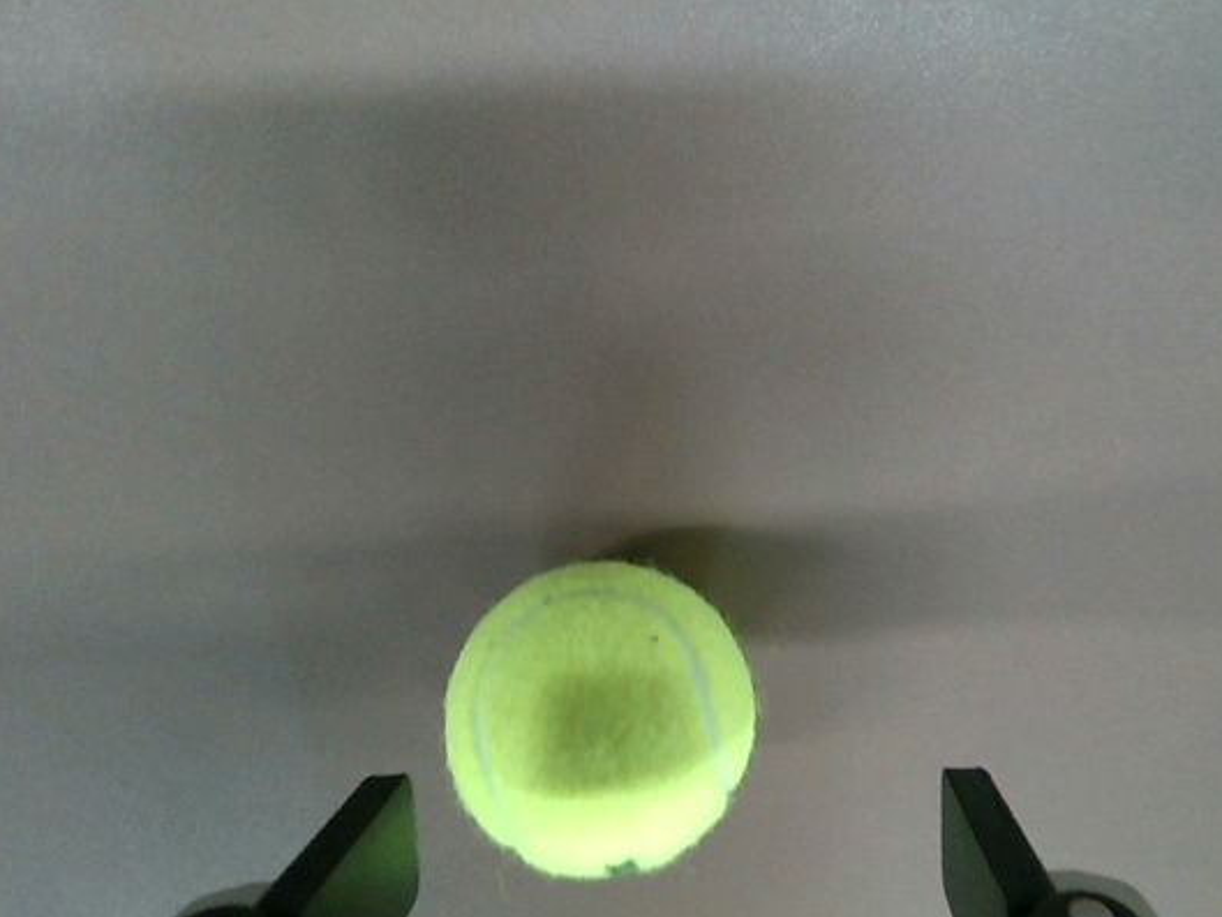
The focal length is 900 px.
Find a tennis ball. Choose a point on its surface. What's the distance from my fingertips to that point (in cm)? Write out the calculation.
Where the fingertips would meet: at (678, 786), depth ≈ 16.4 cm
Tennis ball: at (601, 705), depth ≈ 17.4 cm
Forward = object depth − fingertip depth = 17.4 − 16.4 = 1.0 cm
Right of the fingertips ≈ -1.6 cm
Down from the fingertips ≈ -1.2 cm
Straight-line distance = √(forward² + right² + down²) = √(1.0² + (-1.6)² + (-1.2)²) = 2.2 cm
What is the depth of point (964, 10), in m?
0.170
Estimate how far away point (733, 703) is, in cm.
18.9
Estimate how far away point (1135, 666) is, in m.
0.232
